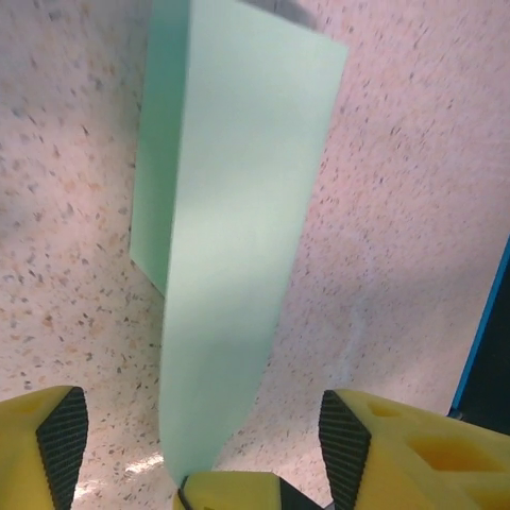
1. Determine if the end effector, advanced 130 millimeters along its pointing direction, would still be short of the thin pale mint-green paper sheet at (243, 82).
Nope.
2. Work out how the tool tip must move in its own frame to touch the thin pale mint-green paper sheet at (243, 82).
Right: 13 millimeters / up: 61 millimeters / forward: 85 millimeters.
